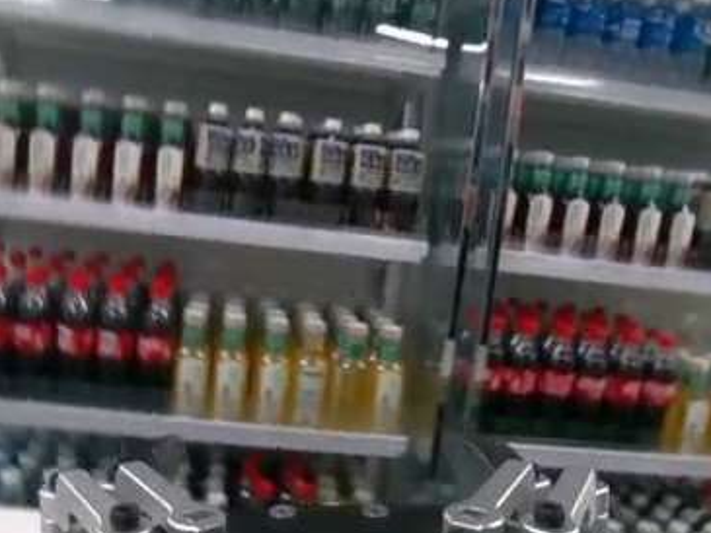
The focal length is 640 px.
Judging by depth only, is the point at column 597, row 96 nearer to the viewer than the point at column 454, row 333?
no

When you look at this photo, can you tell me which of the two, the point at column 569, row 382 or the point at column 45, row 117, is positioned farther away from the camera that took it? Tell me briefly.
That's the point at column 569, row 382.

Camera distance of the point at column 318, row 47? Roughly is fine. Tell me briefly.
That's 1171mm.

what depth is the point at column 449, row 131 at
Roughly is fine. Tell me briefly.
Maybe 1176mm.

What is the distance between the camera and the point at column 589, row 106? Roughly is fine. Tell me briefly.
Around 1352mm.

